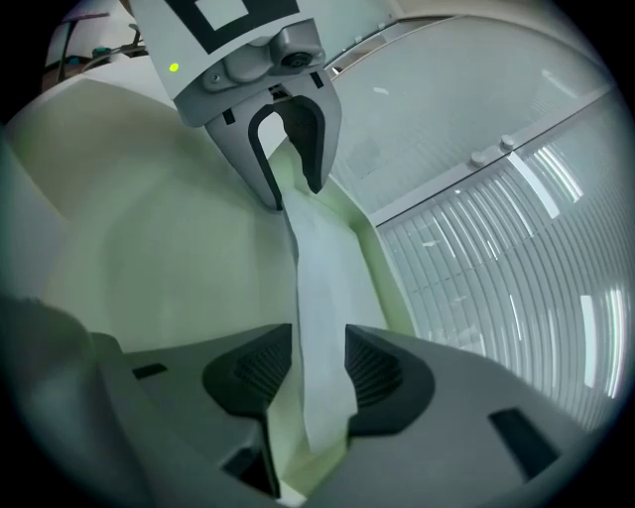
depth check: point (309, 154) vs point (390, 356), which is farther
Point (309, 154).

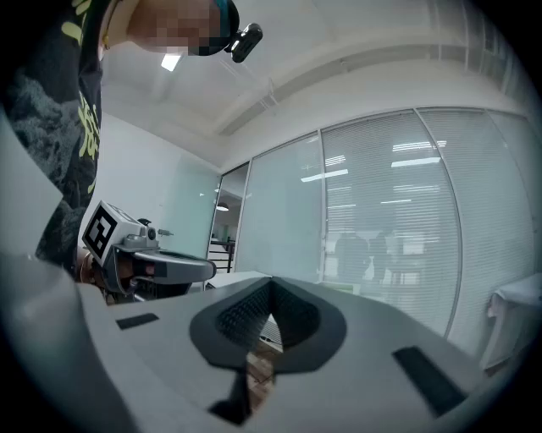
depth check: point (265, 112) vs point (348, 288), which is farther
Point (265, 112).

